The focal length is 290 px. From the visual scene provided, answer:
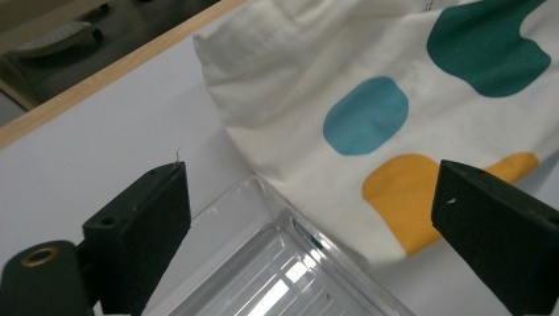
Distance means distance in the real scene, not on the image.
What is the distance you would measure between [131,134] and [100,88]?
0.135 meters

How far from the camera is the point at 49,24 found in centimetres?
112.5

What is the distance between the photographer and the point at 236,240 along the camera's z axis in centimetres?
24.1

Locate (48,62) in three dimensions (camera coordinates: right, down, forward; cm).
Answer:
(-125.9, -52.1, 154.3)

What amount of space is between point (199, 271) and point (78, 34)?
178.3 cm

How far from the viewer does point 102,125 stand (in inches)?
13.54

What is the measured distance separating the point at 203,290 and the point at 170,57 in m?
0.321

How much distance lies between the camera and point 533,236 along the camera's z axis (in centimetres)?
6.2

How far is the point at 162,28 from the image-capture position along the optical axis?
62.60 inches

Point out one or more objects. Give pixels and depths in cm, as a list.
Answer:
- tray [264,277]: 22.1 cm

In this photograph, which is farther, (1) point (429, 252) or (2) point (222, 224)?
(2) point (222, 224)

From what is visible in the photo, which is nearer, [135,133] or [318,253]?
[318,253]

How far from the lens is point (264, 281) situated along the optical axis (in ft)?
0.720

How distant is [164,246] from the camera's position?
0.080 metres

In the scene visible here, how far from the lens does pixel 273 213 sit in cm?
25.0

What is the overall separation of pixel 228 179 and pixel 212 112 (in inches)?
3.76

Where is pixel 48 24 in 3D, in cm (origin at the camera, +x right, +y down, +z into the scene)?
(-91.5, -53.0, 112.3)

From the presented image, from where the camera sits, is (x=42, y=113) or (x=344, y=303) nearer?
(x=344, y=303)
